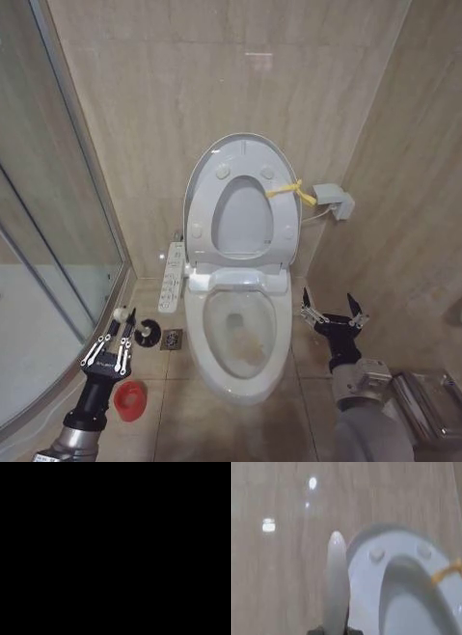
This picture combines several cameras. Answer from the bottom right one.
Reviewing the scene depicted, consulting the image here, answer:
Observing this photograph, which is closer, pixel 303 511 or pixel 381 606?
pixel 381 606

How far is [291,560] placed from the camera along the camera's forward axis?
34.54 inches

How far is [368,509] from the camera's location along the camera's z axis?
1024 mm

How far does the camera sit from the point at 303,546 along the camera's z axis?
90.4 cm

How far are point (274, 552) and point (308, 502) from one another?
20.6cm

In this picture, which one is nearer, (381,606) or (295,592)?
(381,606)

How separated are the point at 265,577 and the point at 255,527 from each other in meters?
0.15

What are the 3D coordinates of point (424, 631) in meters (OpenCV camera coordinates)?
(0.198, 0.161, 0.642)

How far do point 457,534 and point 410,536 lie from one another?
1.656 feet

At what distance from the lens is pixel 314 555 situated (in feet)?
2.98

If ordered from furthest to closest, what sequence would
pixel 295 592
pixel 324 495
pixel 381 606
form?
pixel 324 495 > pixel 295 592 > pixel 381 606

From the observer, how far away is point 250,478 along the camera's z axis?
913 millimetres

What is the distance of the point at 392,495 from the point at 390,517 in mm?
85

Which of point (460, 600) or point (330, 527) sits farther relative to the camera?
point (330, 527)

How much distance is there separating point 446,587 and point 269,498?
65.2 centimetres

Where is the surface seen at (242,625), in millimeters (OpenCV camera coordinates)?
(-346, 191, 769)

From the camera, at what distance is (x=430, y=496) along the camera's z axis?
44.15 inches

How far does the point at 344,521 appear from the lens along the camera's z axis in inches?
38.59

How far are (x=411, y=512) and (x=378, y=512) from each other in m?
0.15

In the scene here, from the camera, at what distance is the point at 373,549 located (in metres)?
0.64

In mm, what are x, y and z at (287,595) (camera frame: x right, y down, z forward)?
(-211, 124, 840)

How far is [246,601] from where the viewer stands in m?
0.79

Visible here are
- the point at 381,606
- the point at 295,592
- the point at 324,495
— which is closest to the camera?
the point at 381,606
